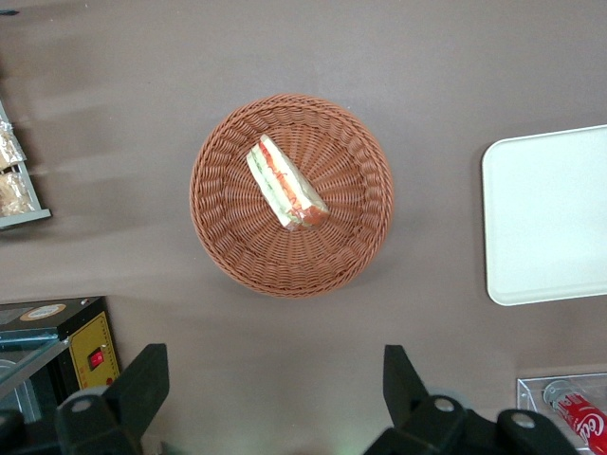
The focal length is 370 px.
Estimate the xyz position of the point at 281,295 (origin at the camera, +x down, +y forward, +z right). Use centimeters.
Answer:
(9.5, 55.9, -3.8)

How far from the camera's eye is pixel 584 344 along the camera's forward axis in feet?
2.01

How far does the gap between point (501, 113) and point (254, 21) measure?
38.5 centimetres

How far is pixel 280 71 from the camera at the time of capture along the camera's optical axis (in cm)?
54.2

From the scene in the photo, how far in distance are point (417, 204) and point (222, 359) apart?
1.401 feet

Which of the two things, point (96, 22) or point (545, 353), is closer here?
point (96, 22)

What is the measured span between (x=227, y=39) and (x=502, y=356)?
2.216ft

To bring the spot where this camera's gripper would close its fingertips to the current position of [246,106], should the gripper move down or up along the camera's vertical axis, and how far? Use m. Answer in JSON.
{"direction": "up", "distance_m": 0.224}

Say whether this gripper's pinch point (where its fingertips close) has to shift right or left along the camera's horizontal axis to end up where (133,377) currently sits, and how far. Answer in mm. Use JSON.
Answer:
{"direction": "left", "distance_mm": 44}

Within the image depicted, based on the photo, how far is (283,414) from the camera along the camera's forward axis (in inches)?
26.28

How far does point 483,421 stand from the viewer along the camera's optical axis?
10.4 centimetres

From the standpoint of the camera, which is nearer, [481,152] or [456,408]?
[456,408]

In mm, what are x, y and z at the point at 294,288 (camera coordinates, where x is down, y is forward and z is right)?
(86, 564, -18)

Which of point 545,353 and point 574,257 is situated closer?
point 574,257

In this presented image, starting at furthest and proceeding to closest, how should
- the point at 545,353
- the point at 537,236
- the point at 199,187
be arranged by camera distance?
the point at 545,353 > the point at 537,236 > the point at 199,187

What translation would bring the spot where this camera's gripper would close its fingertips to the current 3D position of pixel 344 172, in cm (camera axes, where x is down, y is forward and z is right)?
(-14.3, 39.1, 7.0)

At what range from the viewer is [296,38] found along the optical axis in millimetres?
531

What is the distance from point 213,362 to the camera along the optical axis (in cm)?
65.1

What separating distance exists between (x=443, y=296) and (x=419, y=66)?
1.178 ft

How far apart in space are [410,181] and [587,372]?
45.1 cm

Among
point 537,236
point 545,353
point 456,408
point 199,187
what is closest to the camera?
point 456,408

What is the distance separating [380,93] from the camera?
0.54 metres

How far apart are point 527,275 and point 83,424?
0.65 metres

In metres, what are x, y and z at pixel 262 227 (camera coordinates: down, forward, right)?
(-0.009, 0.581, -0.069)

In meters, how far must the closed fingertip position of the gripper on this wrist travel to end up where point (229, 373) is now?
0.54

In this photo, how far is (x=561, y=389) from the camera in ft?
2.02

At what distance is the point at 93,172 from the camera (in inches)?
23.11
